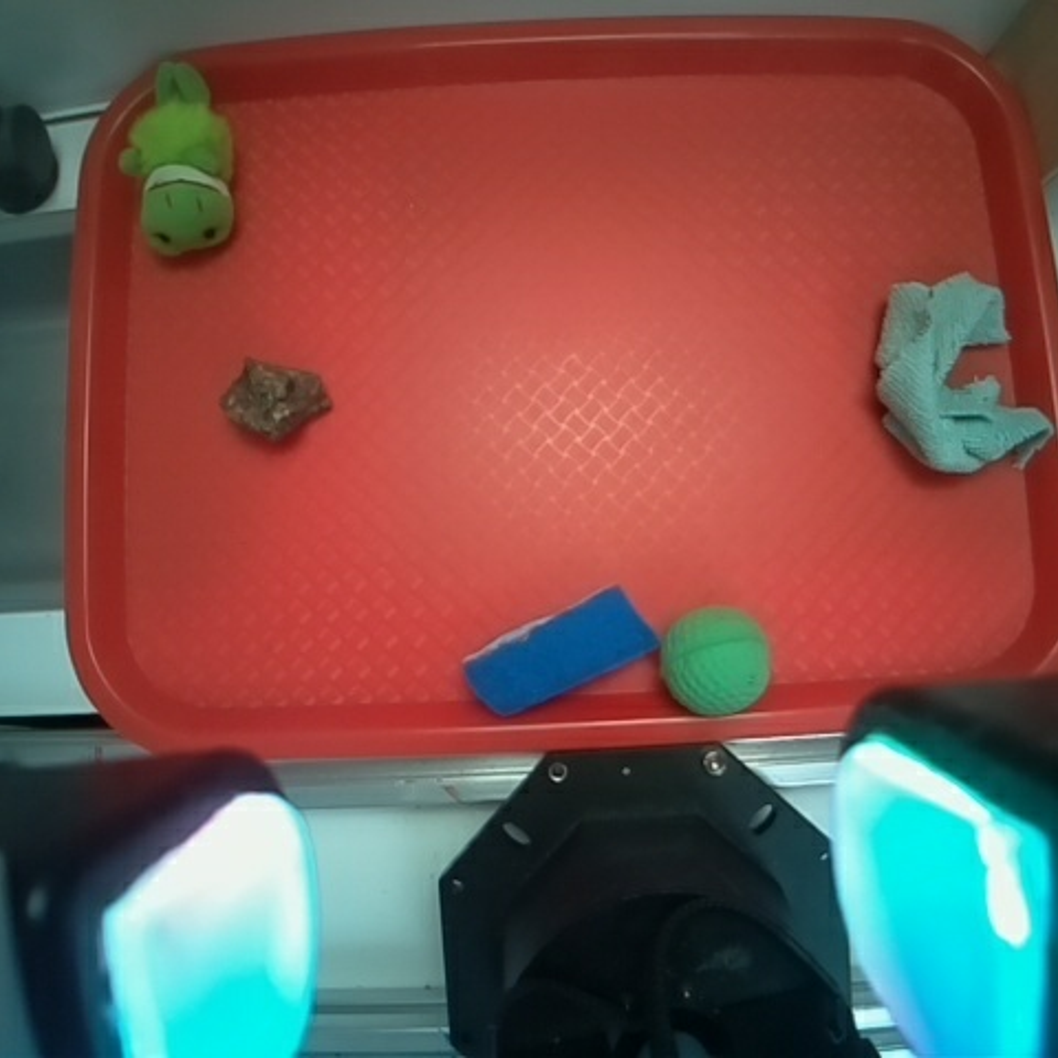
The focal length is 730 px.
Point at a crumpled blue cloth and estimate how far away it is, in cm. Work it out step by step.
Position in the image: (924, 400)
Opposite edges: (933, 286), (979, 470)
Size in pixels = √((979 - 933)² + (470 - 286)²) = 190 px
True size ≈ 7.7 cm
Depth = focal length · true size / size in pixels = 730 · 7.7 / 190 = 29.6 cm
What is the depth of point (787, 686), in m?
0.28
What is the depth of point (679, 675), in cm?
25.6
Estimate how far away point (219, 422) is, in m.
0.29
